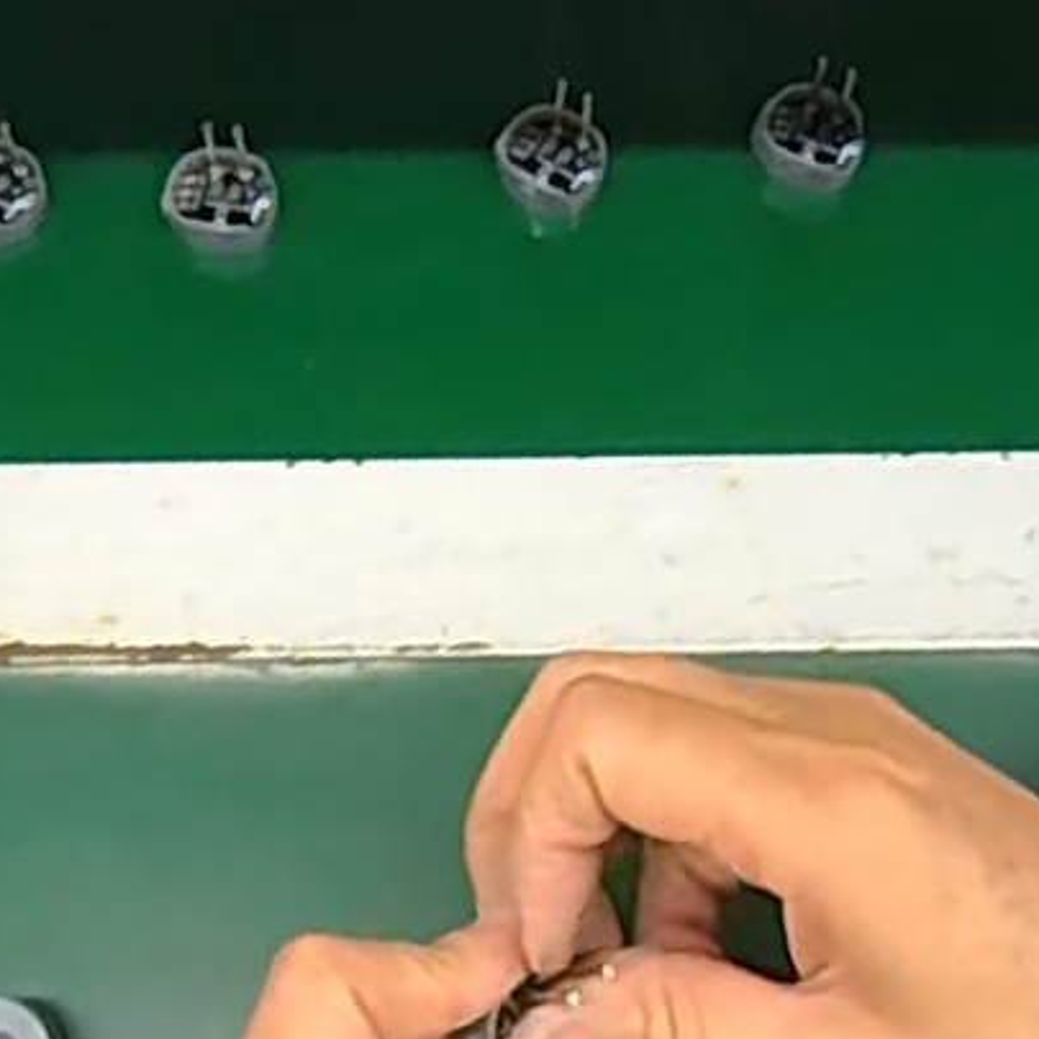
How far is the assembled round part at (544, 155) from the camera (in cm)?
46.0
